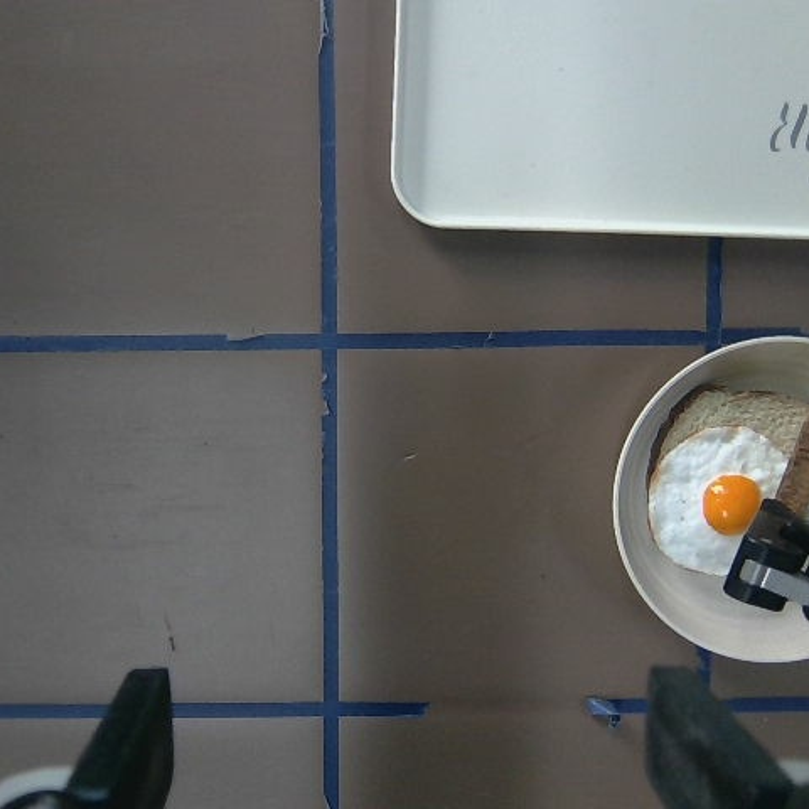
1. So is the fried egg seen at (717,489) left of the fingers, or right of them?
Right
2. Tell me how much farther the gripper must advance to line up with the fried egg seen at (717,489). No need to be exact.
0.31 metres
